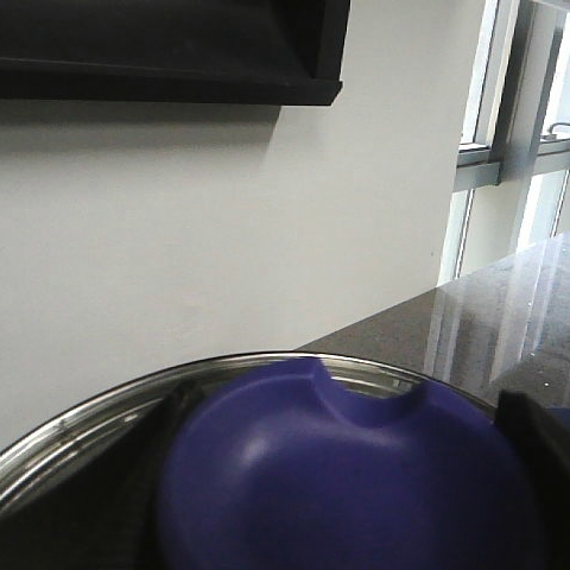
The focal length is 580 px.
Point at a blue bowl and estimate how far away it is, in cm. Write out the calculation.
Position in the image: (299, 472)
Edge pixels: (165, 464), (520, 464)
Size in pixels = 520 − 165 = 355 px
Actual size ≈ 5.2 cm
Depth = focal length × actual size ÷ size in pixels = 580 × 5.2 ÷ 355 = 8.5 cm
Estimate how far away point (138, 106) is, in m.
0.448
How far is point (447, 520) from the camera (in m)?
0.086
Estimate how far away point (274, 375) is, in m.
0.098
